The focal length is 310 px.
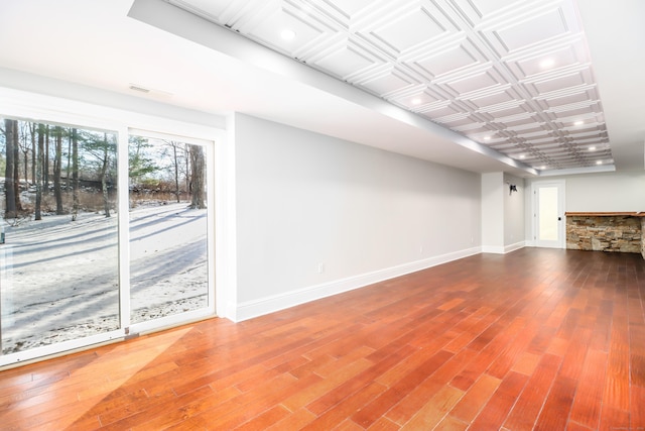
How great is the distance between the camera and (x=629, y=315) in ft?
11.2

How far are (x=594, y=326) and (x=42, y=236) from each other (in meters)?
5.20

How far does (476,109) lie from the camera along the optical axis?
3939mm

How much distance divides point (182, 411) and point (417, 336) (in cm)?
204

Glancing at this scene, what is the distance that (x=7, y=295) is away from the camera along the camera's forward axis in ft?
8.00

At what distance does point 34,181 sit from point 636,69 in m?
5.04

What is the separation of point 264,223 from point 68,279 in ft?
6.14

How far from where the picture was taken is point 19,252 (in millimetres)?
2502

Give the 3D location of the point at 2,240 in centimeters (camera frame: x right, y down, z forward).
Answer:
(-251, 20, 243)

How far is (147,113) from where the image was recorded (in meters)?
3.01

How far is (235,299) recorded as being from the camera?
3.40m

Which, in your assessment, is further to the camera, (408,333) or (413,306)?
(413,306)

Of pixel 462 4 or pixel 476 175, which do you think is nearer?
pixel 462 4

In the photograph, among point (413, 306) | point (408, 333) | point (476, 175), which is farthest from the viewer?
point (476, 175)

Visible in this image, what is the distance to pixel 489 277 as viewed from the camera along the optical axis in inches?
216

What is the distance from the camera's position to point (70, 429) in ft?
5.61

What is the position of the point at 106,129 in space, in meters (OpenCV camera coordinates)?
(-1.99, -0.79, 2.86)

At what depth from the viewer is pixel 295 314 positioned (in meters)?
3.58

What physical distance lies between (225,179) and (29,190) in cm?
165

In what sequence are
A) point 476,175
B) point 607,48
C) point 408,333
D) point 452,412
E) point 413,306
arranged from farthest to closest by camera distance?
point 476,175
point 413,306
point 408,333
point 607,48
point 452,412

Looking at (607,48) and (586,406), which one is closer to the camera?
(586,406)

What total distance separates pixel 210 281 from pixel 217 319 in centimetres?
44

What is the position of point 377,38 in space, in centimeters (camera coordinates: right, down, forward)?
(42, -134, 236)
